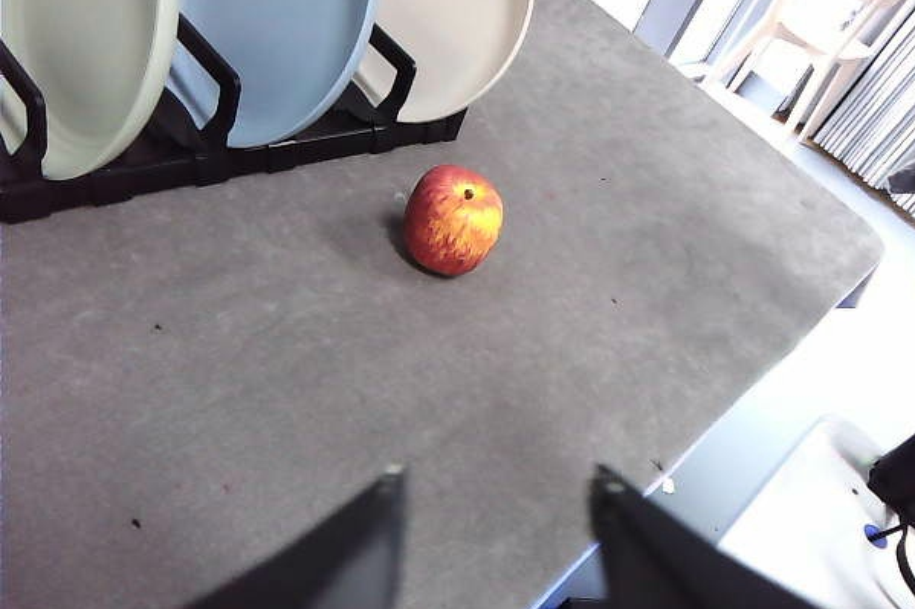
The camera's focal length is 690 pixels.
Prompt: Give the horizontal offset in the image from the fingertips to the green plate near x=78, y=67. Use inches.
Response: Probably 9.9 in to the left.

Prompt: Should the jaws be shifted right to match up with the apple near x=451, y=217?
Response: no

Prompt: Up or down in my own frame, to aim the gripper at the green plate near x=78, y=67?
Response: Move the gripper up.

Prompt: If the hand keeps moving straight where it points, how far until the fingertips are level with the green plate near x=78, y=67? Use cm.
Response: I'd say 33.5 cm.

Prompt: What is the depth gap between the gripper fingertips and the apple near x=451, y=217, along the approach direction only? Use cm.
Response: 36.5 cm from the fingertips.

